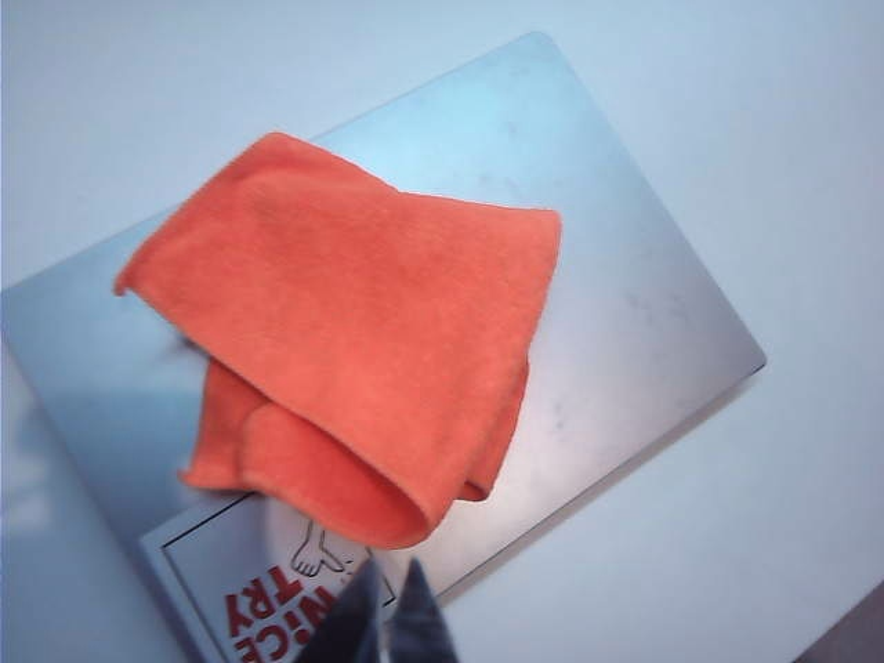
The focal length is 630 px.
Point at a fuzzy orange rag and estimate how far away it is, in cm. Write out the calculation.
Position in the image: (363, 314)
Opposite edges: (275, 495), (367, 174)
Apparent span = √((367 - 275)² + (495 - 174)²) = 334 px
True span ≈ 15.2 cm
Distance = focal length × true span / apparent span = 630 × 15.2 / 334 = 28.7 cm
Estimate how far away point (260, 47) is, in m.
0.362
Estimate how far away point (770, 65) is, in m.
0.409
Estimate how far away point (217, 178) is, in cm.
28.0
